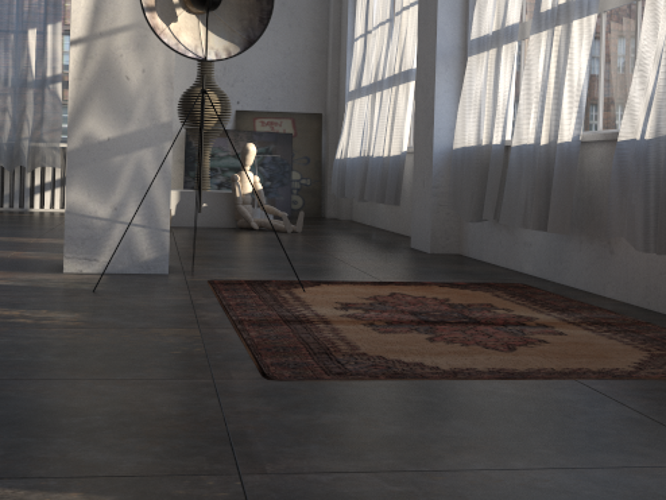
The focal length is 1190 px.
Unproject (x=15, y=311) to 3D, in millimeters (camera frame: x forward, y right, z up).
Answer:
(4998, -1305, -252)

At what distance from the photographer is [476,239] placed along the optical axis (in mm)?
8803

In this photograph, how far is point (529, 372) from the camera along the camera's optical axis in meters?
3.77

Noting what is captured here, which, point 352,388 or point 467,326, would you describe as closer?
point 352,388

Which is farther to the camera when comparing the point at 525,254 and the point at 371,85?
the point at 371,85

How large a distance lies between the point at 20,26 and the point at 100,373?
12.4 m

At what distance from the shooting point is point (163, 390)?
3354 mm

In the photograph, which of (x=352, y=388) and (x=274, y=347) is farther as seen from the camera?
(x=274, y=347)

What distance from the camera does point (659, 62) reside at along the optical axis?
17.2 feet

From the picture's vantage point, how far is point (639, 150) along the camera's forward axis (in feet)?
17.3

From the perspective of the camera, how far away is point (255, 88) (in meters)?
15.8

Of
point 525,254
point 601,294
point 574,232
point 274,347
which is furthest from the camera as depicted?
point 525,254

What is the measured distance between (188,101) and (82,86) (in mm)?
5751

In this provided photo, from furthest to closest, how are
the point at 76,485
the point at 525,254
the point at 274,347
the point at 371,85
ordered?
1. the point at 371,85
2. the point at 525,254
3. the point at 274,347
4. the point at 76,485

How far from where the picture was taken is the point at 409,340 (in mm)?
4417

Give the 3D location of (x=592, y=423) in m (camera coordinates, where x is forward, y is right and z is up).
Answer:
(3.03, 0.66, -0.44)

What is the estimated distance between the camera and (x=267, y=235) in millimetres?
11202

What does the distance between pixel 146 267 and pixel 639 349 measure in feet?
11.1

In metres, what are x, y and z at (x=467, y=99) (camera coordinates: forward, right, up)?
(8.57, 0.97, 1.09)

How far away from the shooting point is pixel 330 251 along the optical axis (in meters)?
9.21

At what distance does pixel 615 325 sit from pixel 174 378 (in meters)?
2.19

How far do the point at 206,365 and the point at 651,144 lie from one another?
2.41 meters

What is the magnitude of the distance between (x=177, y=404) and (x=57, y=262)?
4586 millimetres
